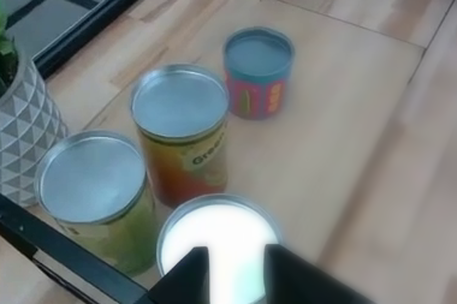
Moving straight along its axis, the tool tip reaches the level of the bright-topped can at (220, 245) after 10 cm.
